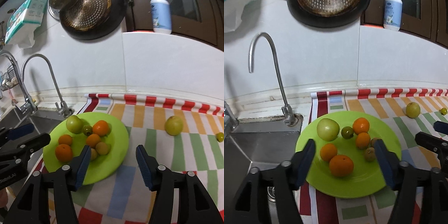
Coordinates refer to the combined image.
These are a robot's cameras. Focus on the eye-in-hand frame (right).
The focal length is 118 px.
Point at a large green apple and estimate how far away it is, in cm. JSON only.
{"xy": [328, 129], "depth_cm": 23.6}
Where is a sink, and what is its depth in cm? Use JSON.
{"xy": [251, 147], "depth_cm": 25.1}
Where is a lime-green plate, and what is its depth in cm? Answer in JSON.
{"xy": [365, 181], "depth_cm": 17.5}
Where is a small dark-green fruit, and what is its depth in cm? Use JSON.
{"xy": [347, 132], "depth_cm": 25.2}
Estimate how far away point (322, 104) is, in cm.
38.4
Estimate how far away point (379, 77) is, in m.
0.393
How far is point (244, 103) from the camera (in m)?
0.344
